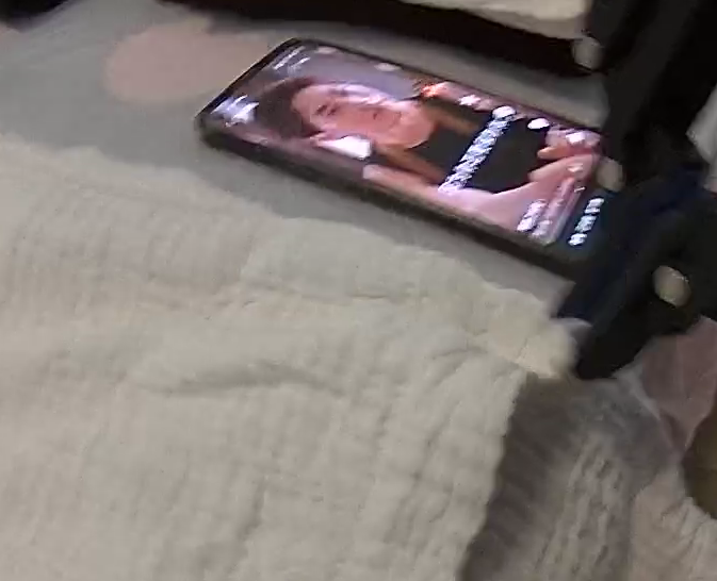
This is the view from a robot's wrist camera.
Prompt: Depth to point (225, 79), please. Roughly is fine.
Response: 32 cm.

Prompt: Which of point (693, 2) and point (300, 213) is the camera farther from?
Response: Point (300, 213).

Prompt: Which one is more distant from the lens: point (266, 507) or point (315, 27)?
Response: Point (315, 27).

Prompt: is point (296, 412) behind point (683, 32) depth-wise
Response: Yes.

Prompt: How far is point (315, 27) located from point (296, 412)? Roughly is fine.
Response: 23 cm.

